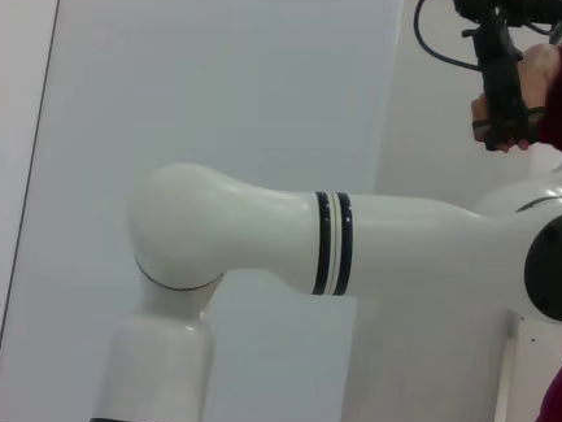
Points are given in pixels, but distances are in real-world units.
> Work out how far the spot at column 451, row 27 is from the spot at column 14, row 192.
60 inches
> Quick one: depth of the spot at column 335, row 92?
36 inches
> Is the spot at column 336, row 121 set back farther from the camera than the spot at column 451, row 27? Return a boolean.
False
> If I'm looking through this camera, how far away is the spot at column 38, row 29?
36 inches
